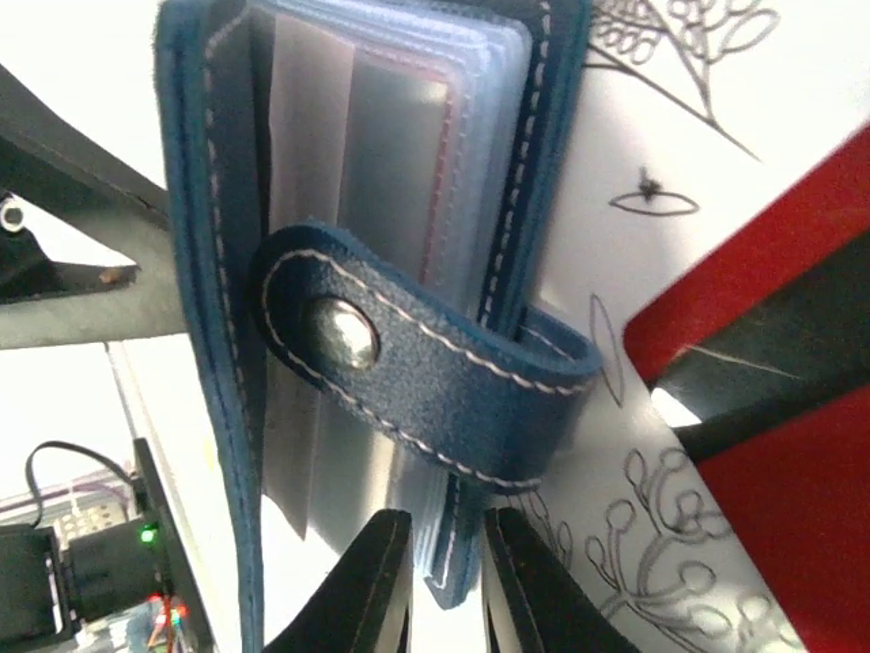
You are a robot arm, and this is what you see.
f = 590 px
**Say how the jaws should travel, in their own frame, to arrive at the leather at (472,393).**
0.2 centimeters to the right, then 3.6 centimeters up, then 1.3 centimeters back

